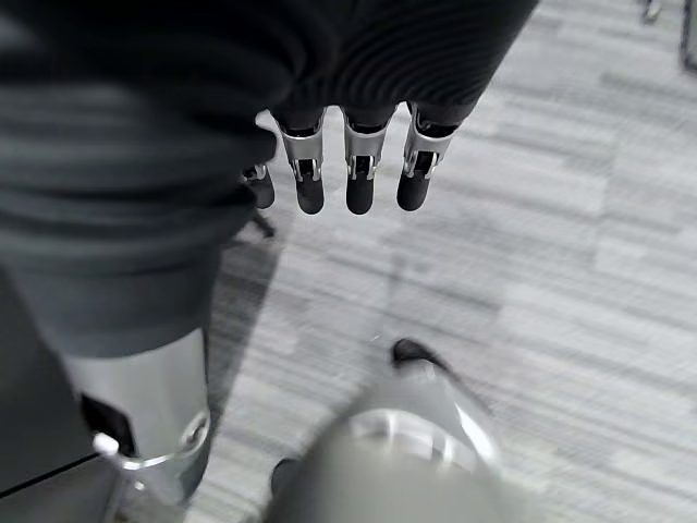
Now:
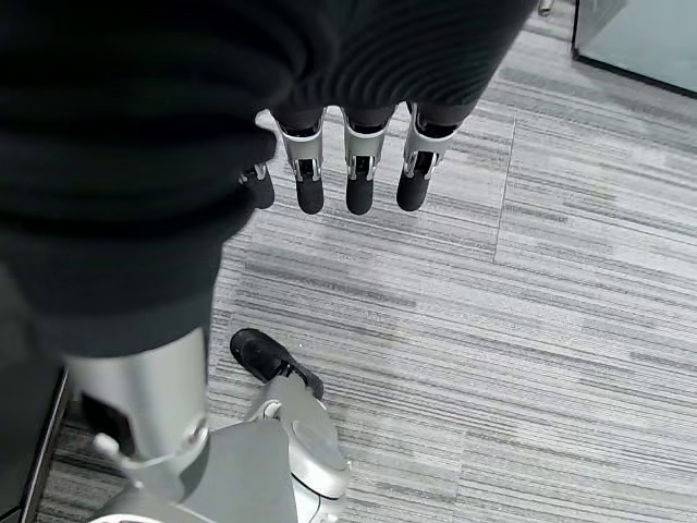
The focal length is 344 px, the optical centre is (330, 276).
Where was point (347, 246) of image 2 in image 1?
[430, 246]
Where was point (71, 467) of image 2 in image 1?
hidden
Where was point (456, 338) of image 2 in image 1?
[547, 348]
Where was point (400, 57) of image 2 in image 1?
on the gripper
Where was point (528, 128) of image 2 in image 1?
[632, 135]
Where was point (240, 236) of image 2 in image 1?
[325, 232]
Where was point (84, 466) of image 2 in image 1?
hidden
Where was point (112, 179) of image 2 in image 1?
on the gripper
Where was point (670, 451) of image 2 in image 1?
out of view
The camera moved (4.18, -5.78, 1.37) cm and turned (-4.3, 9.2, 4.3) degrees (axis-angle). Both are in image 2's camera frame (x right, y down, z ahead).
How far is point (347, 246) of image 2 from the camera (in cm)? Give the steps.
Same point in image 1: (430, 246)
Lens distortion: small
Without the rotation = (430, 246) rotated by (4.3, -9.2, -4.3) degrees = (370, 216)
Disparity in y = 216 - 246 = -30 px
Pixels from centre = 216 - 276 = -60 px
Depth = (focal length * move down - pixels from centre * move ahead) / disparity = (344 * (-5.78) - (-60) * 1.37) / (-30) = (-1988.32 - (-82.2)) / (-30) = -1906.12 / (-30) = 63.5 cm
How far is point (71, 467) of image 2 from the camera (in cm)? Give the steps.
Same point in image 1: hidden, so can't triangulate
Depth ≈ 56.6 cm
